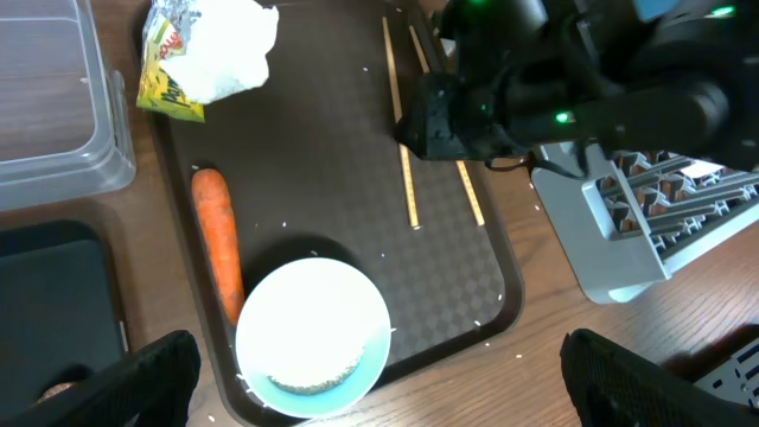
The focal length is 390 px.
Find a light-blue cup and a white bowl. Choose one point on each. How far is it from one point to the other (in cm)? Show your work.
Light-blue cup: pixel (317, 405), depth ≈ 30.1 cm
White bowl: pixel (317, 297), depth ≈ 33.0 cm
Difference in the image plane ≈ 7.9 cm
Depth difference = 33.0 − 30.1 = 2.9 cm
Distance = √(difference in the image plane² + depth difference²) = √(7.9² + 2.9²) = 8.4 cm
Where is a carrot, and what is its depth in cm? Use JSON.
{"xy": [211, 199], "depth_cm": 31.7}
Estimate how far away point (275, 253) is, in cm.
34.9
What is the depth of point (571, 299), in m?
0.430
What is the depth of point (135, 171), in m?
0.332
